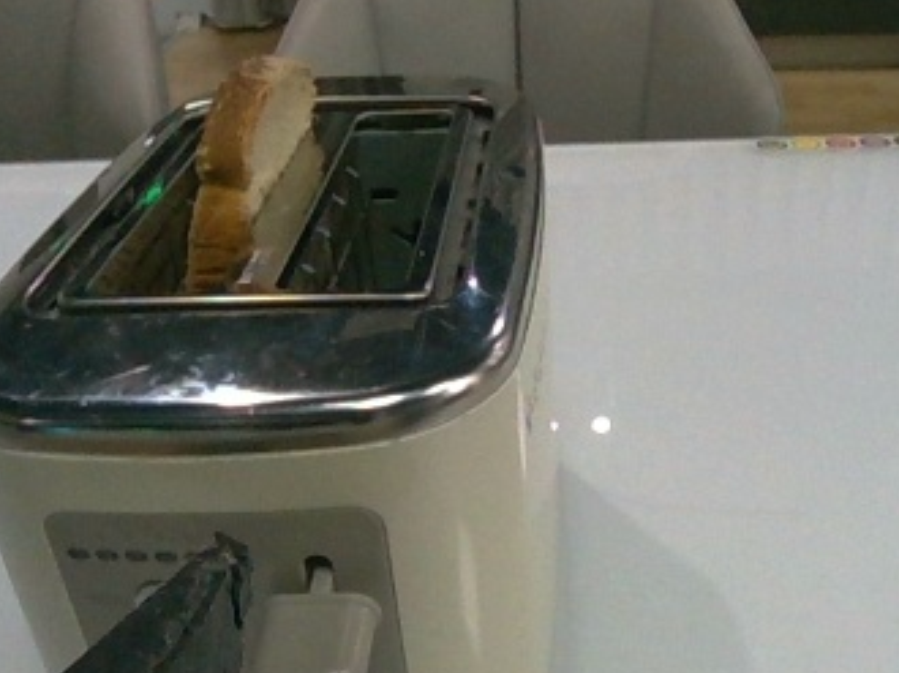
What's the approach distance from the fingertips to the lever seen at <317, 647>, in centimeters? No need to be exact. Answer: about 10 cm
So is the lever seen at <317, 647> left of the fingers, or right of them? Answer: left
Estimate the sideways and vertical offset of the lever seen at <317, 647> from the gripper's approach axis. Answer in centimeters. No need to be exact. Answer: 6 cm to the left, 12 cm down
